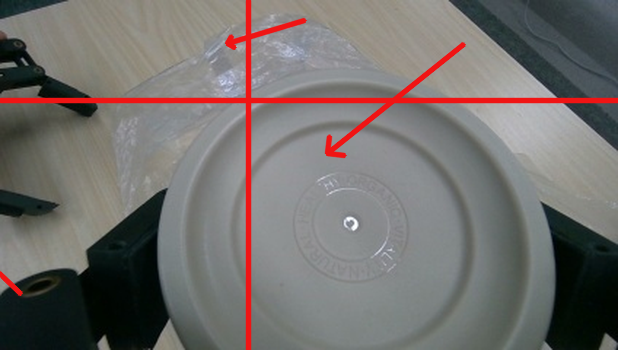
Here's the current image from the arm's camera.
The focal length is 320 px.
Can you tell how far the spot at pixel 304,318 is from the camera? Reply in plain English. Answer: I'd estimate 66 mm.
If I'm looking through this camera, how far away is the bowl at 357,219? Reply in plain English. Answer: 75 mm or so.
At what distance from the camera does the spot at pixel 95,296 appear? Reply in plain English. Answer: Depth: 62 mm.
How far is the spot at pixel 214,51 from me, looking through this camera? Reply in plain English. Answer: Depth: 161 mm.
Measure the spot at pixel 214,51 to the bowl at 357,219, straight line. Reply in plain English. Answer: Approximately 127 mm.
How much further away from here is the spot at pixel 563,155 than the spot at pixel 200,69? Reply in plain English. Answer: About 171 mm.
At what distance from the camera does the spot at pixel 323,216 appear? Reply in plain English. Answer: The spot at pixel 323,216 sits about 75 mm away.
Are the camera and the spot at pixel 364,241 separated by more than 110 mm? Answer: no
